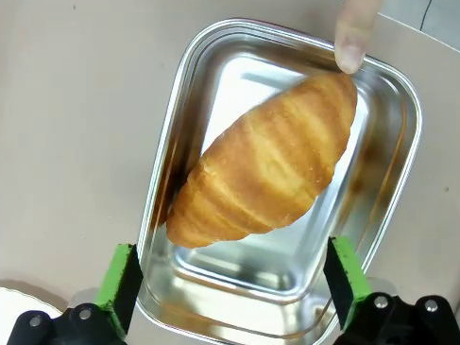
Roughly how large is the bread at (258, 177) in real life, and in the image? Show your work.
Actual size ~ 14.2 cm
Edge pixels: (183, 246), (355, 89)
Apparent size = sqrt((355 - 183)**2 + (246 - 89)**2) = 233 px
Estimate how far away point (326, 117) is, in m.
0.174
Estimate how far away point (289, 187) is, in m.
0.175
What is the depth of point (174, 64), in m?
0.213
